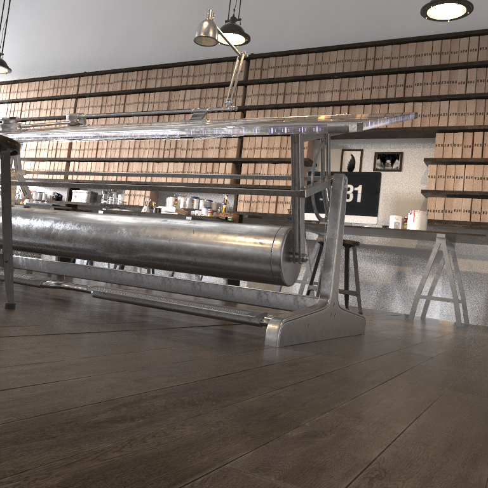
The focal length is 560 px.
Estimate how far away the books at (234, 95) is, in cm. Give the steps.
Edges: (236, 85), (235, 105)
Physical size ≈ 21.2 cm
Apparent size = √((236 - 235)² + (105 - 85)²) = 20 px
Distance from the camera = focal length · physical size / apparent size = 560 · 21.2 / 20 = 593.6 cm
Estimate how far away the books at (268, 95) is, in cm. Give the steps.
Edges: (269, 84), (266, 104)
Physical size ≈ 21.2 cm
Apparent size = √((269 - 266)² + (104 - 84)²) = 20 px
Distance from the camera = focal length · physical size / apparent size = 560 · 21.2 / 20 = 593.6 cm
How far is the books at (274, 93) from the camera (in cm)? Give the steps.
Edges: (275, 83), (273, 104)
Physical size ≈ 21.5 cm
Apparent size = √((275 - 273)² + (104 - 83)²) = 21 px
Distance from the camera = focal length · physical size / apparent size = 560 · 21.5 / 21 = 573.3 cm
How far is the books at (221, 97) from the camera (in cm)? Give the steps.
Edges: (222, 87), (219, 107)
Physical size ≈ 21.6 cm
Apparent size = √((222 - 219)² + (107 - 87)²) = 20 px
Distance from the camera = focal length · physical size / apparent size = 560 · 21.6 / 20 = 604.8 cm
